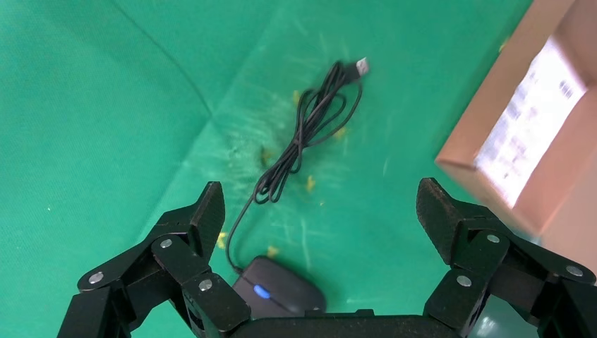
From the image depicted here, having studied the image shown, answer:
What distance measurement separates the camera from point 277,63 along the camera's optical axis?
27.0cm

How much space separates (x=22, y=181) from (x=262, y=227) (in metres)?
0.187

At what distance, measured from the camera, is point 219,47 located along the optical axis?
250 mm

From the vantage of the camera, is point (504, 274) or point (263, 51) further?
point (263, 51)

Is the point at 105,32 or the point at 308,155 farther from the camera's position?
the point at 308,155

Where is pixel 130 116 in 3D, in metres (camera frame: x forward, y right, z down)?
(0.237, -0.130, -0.041)

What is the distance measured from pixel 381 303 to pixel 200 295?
352mm

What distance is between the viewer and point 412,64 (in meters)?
0.320

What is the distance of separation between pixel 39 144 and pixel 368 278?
1.103 ft

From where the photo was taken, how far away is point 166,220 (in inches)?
4.46

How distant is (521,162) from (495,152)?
0.185 feet

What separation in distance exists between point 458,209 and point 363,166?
8.17 inches

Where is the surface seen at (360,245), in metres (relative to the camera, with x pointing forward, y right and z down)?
(0.346, 0.070, 0.086)

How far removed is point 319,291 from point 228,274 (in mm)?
103

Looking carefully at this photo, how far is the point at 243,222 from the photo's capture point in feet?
0.951

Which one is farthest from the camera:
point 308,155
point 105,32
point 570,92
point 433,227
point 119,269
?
point 570,92

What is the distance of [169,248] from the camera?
0.317 feet

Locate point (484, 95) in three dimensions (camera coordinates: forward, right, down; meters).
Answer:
(0.347, 0.211, -0.083)

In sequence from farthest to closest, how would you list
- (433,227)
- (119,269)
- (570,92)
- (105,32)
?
(570,92)
(105,32)
(433,227)
(119,269)

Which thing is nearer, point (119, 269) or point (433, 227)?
point (119, 269)

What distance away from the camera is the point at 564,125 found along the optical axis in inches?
16.74

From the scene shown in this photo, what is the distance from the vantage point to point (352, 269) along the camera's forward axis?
350mm

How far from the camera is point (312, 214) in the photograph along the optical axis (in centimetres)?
31.5
